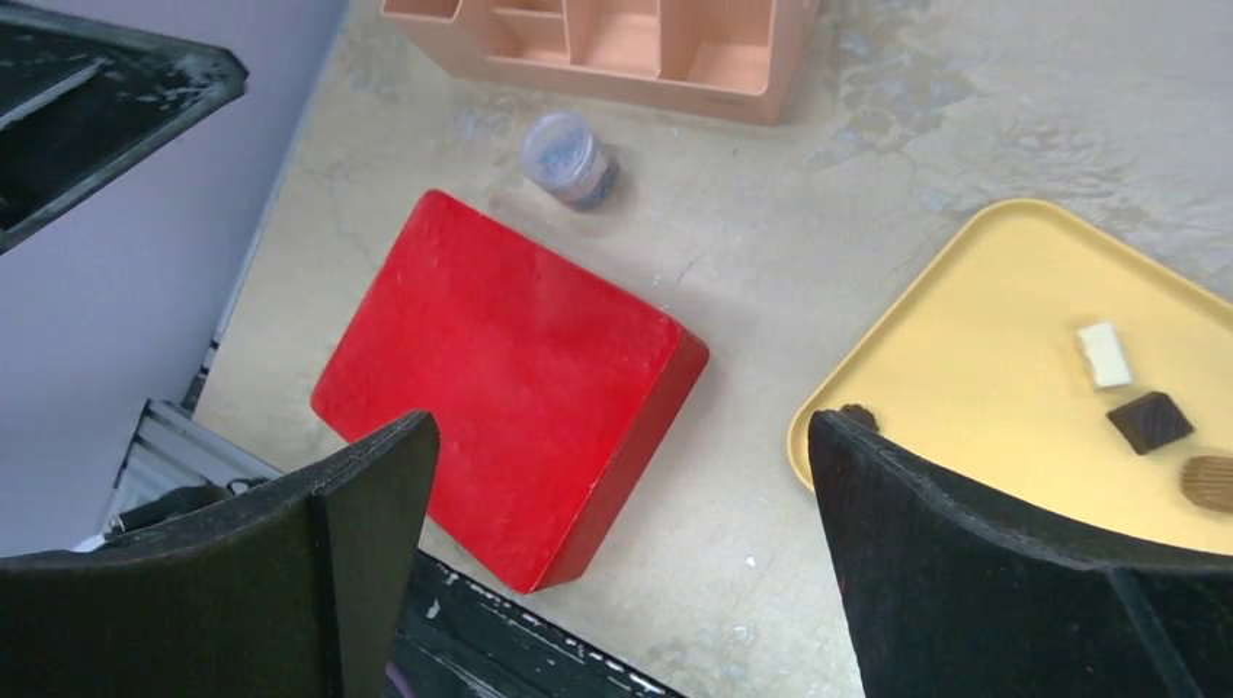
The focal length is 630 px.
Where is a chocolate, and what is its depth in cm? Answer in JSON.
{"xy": [1149, 420], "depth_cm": 32.6}
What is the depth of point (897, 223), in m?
0.410
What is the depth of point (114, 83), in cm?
17.9
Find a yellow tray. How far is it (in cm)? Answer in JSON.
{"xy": [964, 370], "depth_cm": 37.7}
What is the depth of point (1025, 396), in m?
0.362
